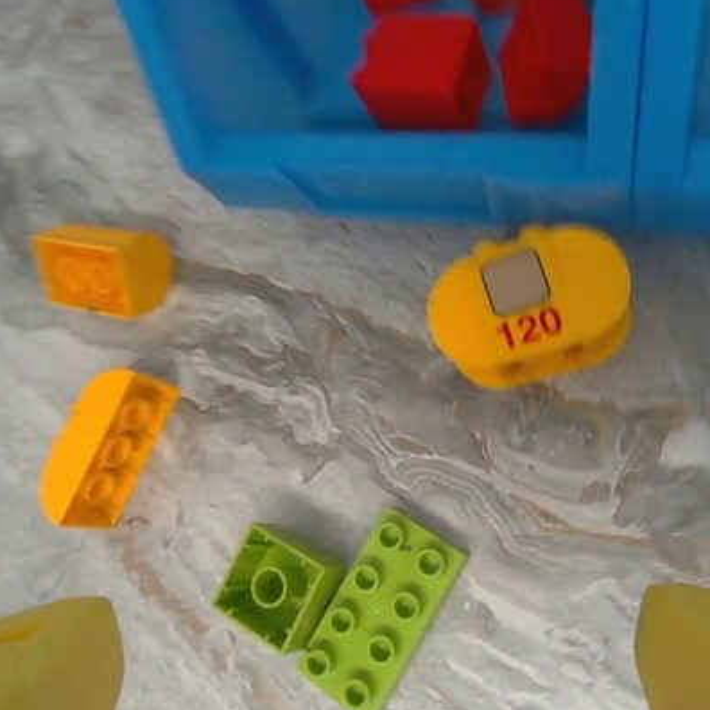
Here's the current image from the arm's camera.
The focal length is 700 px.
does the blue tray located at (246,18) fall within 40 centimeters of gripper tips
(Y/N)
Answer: Y
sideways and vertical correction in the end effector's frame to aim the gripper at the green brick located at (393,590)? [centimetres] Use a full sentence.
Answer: Aligning the claw with the green brick located at (393,590) in the end effector's frame takes 0.7 centimeters to the right and 9.6 centimeters down.
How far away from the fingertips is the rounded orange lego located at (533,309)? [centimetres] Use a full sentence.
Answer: The distance from the fingertips to the rounded orange lego located at (533,309) is 14.2 centimeters.
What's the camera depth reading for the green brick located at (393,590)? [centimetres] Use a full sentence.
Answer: From where the picture was taken, the green brick located at (393,590) is about 23.1 centimeters away.
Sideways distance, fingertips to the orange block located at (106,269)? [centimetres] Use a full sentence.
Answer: Laterally, the orange block located at (106,269) lies away from the gripper tips by 10.7 centimeters to the left.
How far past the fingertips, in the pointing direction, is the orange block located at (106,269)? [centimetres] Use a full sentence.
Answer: Along where the gripper points, the separation between its tips and the orange block located at (106,269) is 20.3 centimeters.
